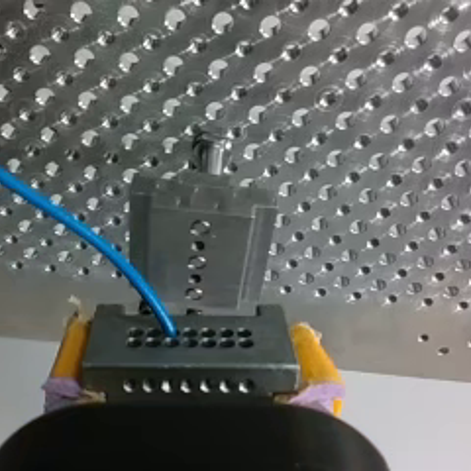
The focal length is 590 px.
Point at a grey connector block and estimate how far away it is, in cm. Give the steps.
Position in the image: (203, 220)
Edge pixels: (130, 236), (269, 244)
Size in the image = √((269 - 130)² + (244 - 236)²) = 139 px
True size ≈ 4.3 cm
Distance = focal length · true size / size in the image = 590 · 4.3 / 139 = 18.3 cm
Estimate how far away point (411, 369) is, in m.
0.38
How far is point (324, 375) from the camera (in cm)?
11.2
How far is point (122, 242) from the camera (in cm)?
33.2
